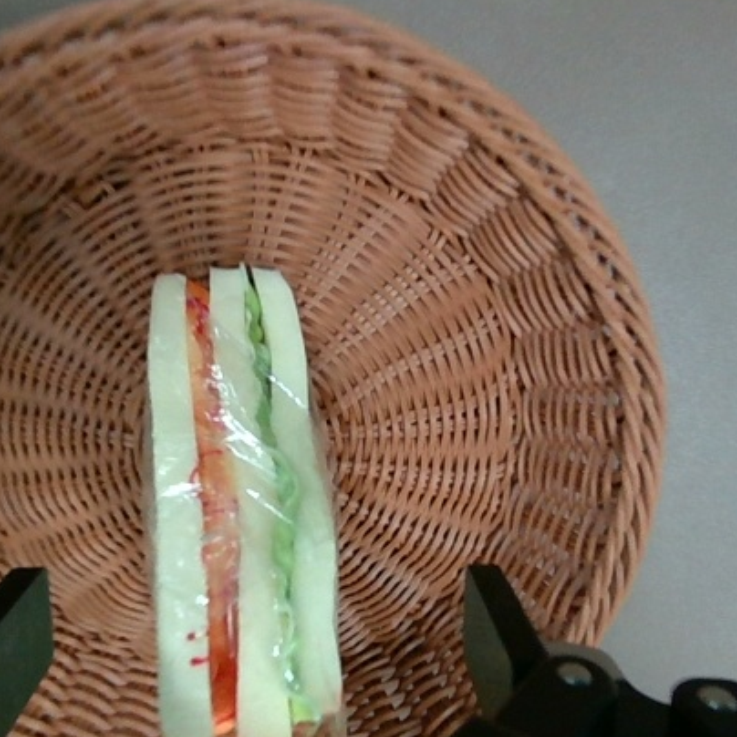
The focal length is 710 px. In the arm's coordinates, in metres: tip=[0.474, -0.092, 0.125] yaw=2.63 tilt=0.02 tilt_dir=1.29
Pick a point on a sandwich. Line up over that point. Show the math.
Sandwich: pixel (238, 502)
Spot straight below the gripper: (300, 514)
Gap right in the picture ≈ -0.017 m
Gap up in the picture ≈ 0.004 m
Picture right, in the arm's axes = (cos(yaw), sin(yaw)) = (cos(2.63), sin(2.63)) = (-0.872, 0.490)
Picture up, in the arm's axes = (-sin(yaw), cos(yaw)) = (-0.490, -0.872)
Move = gap right × picture right + gap up × picture up = -0.017 × (-0.872, 0.490) + 0.004 × (-0.490, -0.872) = (0.013, -0.012) m
Target = tip + move = (0.474, -0.092) + (0.013, -0.012) = (0.487, -0.104) m
Length of the move = √(0.013² + (-0.012)²) = 0.018 m
Already lined up (within 0.02 m)? 0.018 < 0.02, so yes
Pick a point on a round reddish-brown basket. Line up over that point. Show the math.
Round reddish-brown basket: pixel (124, 141)
Spot straight below the gripper: (300, 514)
Gap right in the picture ≈ -0.063 m
Gap up in the picture ≈ 0.106 m
Picture right, in the arm's axes = (cos(yaw), sin(yaw)) = (cos(2.63), sin(2.63)) = (-0.872, 0.490)
Picture up, in the arm's axes = (-sin(yaw), cos(yaw)) = (-0.490, -0.872)
Move = gap right × picture right + gap up × picture up = -0.063 × (-0.872, 0.490) + 0.106 × (-0.490, -0.872) = (0.003, -0.123) m
Target = tip + move = (0.474, -0.092) + (0.003, -0.123) = (0.477, -0.215) m
Length of the move = √(0.003² + (-0.123)²) = 0.123 m
Already lined up (within 0.02 m)? 0.123 ≥ 0.02, so no
